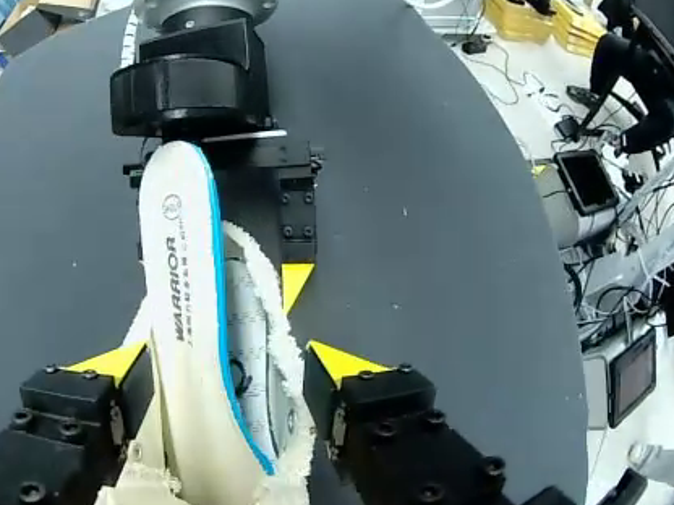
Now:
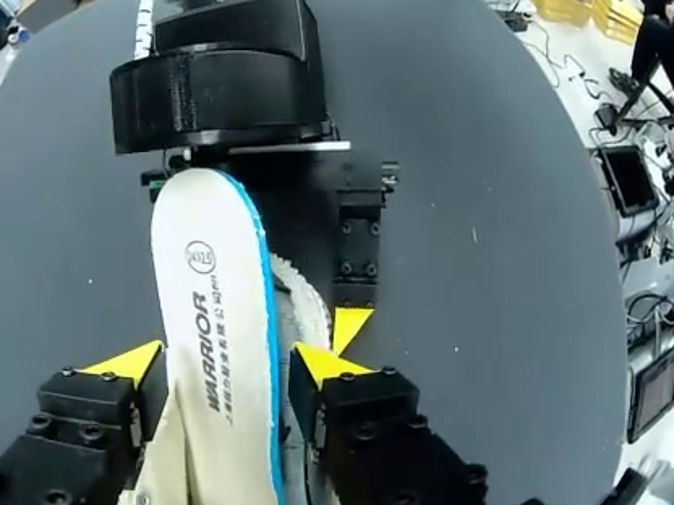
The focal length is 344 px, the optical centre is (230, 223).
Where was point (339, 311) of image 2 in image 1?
[285, 267]
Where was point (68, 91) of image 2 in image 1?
[53, 105]
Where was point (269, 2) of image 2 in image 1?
[224, 28]
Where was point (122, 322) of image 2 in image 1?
[102, 296]
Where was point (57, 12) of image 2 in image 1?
[36, 35]
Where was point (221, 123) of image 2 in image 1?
[188, 104]
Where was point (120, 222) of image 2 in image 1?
[101, 212]
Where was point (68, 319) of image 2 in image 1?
[53, 298]
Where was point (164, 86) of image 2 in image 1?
[151, 81]
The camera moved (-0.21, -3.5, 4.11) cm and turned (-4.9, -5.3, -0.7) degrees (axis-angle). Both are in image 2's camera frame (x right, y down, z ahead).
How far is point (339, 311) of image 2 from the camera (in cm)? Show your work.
Same point in image 1: (285, 267)
Lens distortion: too large to triangulate
Estimated depth ≈ 15.7 cm
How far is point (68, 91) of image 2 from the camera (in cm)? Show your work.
Same point in image 1: (53, 105)
Lens distortion: too large to triangulate
Estimated depth ≈ 34.9 cm
